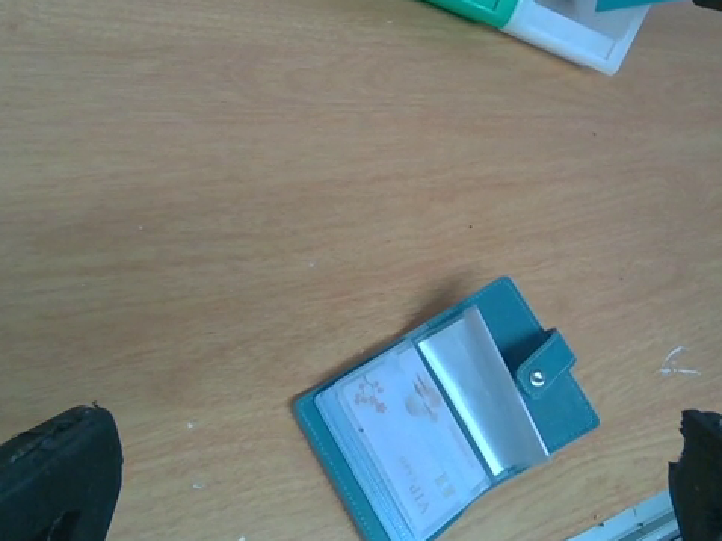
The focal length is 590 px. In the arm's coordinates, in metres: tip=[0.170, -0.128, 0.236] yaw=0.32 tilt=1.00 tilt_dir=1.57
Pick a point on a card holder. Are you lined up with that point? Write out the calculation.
Card holder: at (441, 443)
Spot straight below the gripper: (182, 499)
Offset right in the image ≈ 0.134 m
Offset up in the image ≈ 0.033 m
Image right, in the arm's axes = (cos(yaw), sin(yaw)) = (cos(0.32), sin(0.32)) = (0.949, 0.315)
Image up, in the arm's axes = (-sin(yaw), cos(yaw)) = (-0.315, 0.949)
Move = offset right · image right + offset up · image up = 0.134 · (0.949, 0.315) + 0.033 · (-0.315, 0.949) = (0.117, 0.074) m
Target = tip + move = (0.170, -0.128) + (0.117, 0.074) = (0.287, -0.054) m
Distance to move = √(0.117² + 0.074²) = 0.138 m
Lined up (within 0.02 m)? 0.138 ≥ 0.02, so no
